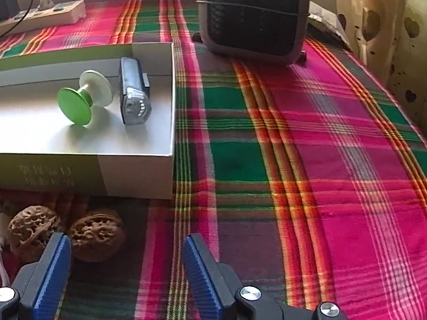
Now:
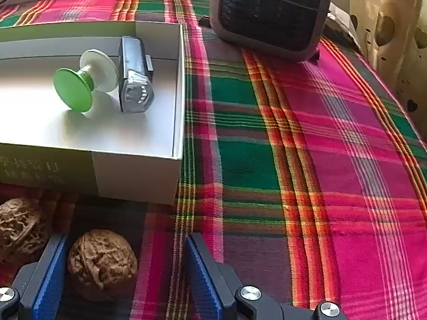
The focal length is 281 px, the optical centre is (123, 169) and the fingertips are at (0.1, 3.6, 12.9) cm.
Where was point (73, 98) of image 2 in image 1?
[75, 113]
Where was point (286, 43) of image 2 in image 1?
[272, 50]
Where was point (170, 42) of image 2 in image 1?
[163, 60]
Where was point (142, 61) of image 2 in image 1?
[139, 78]
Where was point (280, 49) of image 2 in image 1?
[266, 56]
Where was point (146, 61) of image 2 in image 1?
[143, 78]
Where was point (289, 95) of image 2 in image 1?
[276, 97]
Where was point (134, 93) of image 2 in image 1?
[133, 108]
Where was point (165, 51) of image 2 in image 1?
[159, 68]
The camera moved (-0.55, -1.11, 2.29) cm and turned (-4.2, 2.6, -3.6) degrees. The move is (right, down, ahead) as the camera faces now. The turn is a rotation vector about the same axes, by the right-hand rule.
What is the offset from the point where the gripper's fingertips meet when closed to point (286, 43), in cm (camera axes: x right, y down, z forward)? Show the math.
In image 1: (272, 50)
Lens distortion: too large to triangulate
Estimated depth ≈ 21.2 cm
Right of the camera ≈ 15.3 cm
Down from the camera ≈ -11.8 cm
From the fingertips = (right, down, depth) − fingertips = (15.3, -11.8, 21.2) − (0.1, 3.6, 12.9) = (15.2, -15.4, 8.3) cm
Between the fingers? no
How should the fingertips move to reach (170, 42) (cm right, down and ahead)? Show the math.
In image 1: (163, 60)
Lens distortion: noticeable, but triangulation still works here
Corrected for the turn = (163, 60) rotated by (4.2, -2.6, 3.6) degrees = (159, 39)
Parallax in x = 159 − 170 = -11 px
Pixels from centre = 159 − 123 = 36 px
Depth = (focal length × move right − pixels from centre × move ahead) / parallax = (281 × (-0.55) − 36 × 2.29) / (-11) = (-154.55 − 82.44) / (-11) = -236.99 / (-11) = 21.5 cm
Right of the camera ≈ 3.9 cm
Down from the camera ≈ -10.6 cm
From the fingertips = (right, down, depth) − fingertips = (3.9, -10.6, 21.5) − (0.1, 3.6, 12.9) = (3.8, -14.2, 8.6) cm
Between the fingers? no
